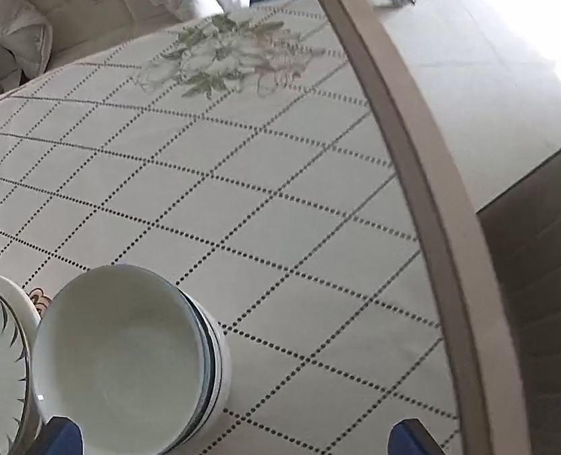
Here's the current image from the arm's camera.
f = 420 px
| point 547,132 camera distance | 45 in |
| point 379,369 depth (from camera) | 11 in |
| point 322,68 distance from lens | 15 in |
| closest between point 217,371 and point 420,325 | point 217,371 |
